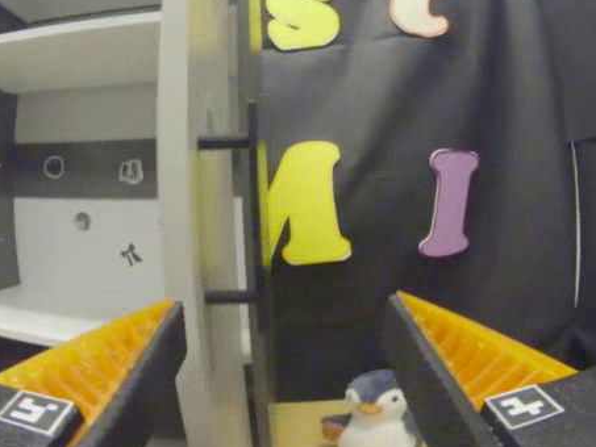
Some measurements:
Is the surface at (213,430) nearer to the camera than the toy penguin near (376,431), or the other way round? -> The surface at (213,430).
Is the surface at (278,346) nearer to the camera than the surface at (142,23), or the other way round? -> The surface at (142,23).
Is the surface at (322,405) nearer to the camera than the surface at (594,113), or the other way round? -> The surface at (594,113).
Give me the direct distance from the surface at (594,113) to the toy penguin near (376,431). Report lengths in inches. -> 34.2 in.
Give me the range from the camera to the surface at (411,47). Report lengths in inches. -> 34.4 in.
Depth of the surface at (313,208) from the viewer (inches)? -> 35.8 in.
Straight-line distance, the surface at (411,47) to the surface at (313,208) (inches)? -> 18.9 in.
